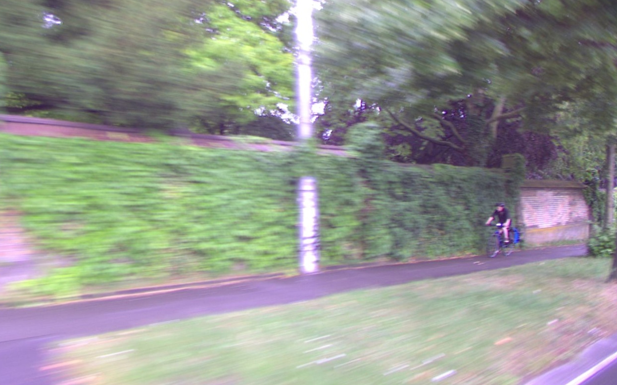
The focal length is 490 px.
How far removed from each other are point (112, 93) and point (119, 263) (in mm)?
2547

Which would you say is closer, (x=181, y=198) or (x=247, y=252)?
(x=181, y=198)

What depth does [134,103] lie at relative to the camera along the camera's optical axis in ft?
27.7

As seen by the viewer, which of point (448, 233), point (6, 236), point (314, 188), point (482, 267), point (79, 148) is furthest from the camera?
point (448, 233)

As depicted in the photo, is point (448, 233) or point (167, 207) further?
point (448, 233)

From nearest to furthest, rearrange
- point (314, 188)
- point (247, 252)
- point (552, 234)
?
point (247, 252) < point (314, 188) < point (552, 234)

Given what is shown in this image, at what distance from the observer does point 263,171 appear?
31.3ft

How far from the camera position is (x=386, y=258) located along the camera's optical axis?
12130 mm

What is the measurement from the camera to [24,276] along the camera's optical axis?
20.7 feet

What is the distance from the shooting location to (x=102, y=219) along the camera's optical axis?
7.14m

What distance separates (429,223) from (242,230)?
6520 mm

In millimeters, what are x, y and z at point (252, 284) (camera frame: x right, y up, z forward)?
(-959, -1507, 8247)

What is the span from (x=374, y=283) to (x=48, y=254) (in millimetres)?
5352

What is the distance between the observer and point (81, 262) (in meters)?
6.81

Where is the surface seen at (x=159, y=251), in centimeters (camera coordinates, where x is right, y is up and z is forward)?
(-243, -93, 779)

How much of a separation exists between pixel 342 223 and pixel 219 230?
11.1 feet

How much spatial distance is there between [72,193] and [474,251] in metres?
12.0

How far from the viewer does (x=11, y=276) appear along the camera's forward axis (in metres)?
6.22

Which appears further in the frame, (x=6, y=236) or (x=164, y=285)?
(x=164, y=285)

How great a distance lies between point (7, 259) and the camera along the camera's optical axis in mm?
6191

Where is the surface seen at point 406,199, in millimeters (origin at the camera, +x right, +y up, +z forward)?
(2447, -191, 12790)

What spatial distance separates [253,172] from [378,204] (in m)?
3.71

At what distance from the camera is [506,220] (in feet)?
51.7
